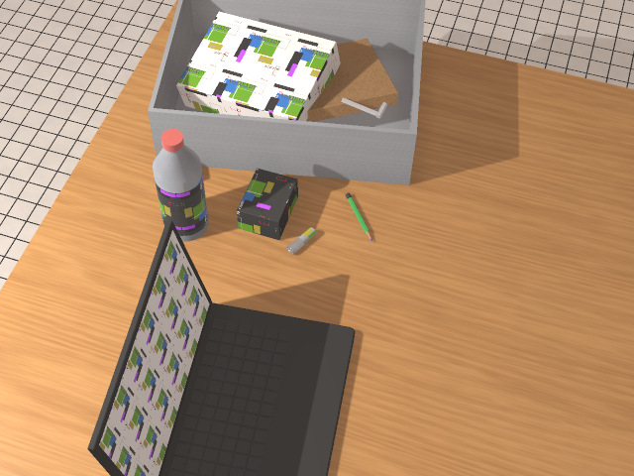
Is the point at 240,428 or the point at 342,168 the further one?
the point at 342,168

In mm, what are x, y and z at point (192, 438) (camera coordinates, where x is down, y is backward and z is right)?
(261, -1250, -162)

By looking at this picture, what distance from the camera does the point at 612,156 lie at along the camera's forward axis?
1547mm

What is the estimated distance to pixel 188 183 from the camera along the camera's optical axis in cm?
133.6

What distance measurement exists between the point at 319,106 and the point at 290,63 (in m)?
0.082

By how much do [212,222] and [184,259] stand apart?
20.8 centimetres

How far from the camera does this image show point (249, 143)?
1.467 m

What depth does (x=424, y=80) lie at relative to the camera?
5.373 feet

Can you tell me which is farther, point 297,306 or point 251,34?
point 251,34

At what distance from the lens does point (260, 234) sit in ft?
4.754

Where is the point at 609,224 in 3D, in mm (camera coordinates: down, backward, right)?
(-20, -1470, 441)

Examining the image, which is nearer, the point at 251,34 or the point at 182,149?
the point at 182,149

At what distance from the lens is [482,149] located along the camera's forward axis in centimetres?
155.3

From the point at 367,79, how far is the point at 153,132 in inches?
13.75

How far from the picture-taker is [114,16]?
2.806 meters

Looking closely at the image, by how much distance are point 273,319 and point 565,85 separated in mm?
666

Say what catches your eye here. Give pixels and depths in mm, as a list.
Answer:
- battery [301, 240]: 1429 mm
- box [258, 69]: 1507 mm
- bottle [180, 186]: 1334 mm
- laptop [219, 384]: 1294 mm

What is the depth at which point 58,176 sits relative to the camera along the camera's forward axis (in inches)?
96.99
